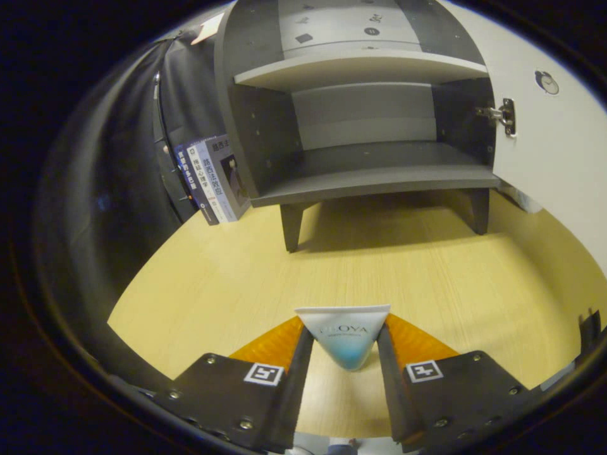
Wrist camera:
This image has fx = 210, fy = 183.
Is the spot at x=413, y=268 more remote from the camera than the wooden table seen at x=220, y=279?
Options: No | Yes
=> No
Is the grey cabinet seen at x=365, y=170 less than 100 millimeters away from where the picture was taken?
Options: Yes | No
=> No
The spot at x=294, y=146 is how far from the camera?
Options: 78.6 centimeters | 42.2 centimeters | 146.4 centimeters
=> 42.2 centimeters
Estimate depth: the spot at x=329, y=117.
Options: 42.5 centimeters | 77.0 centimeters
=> 42.5 centimeters
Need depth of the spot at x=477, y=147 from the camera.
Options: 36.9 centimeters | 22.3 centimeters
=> 22.3 centimeters
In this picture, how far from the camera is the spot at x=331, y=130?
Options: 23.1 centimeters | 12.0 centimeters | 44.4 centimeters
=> 44.4 centimeters
